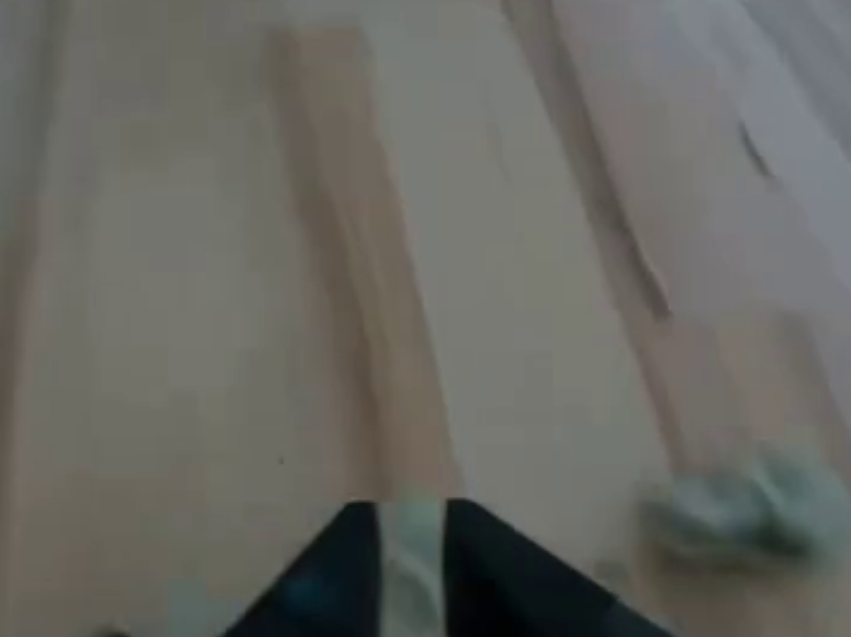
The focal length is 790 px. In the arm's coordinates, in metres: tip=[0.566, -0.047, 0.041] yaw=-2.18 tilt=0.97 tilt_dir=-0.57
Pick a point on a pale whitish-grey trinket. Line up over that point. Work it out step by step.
Pale whitish-grey trinket: pixel (409, 609)
Going straight down, the gripper lands at: (397, 629)
Offset right in the image ≈ 0.004 m
Offset up in the image ≈ 0.004 m
Image right, in the arm's axes = (cos(yaw), sin(yaw)) = (cos(-2.18), sin(-2.18)) = (-0.572, -0.820)
Image up, in the arm's axes = (-sin(yaw), cos(yaw)) = (0.820, -0.572)
Move = offset right × image right + offset up × image up = 0.004 × (-0.572, -0.820) + 0.004 × (0.820, -0.572) = (0.001, -0.006) m
New position = tip + move = (0.566, -0.047) + (0.001, -0.006) = (0.567, -0.053) m
Distance to move = √(0.001² + (-0.006)²) = 0.006 m
Lined up before moving (within 0.02 m)? 0.006 < 0.02, so yes
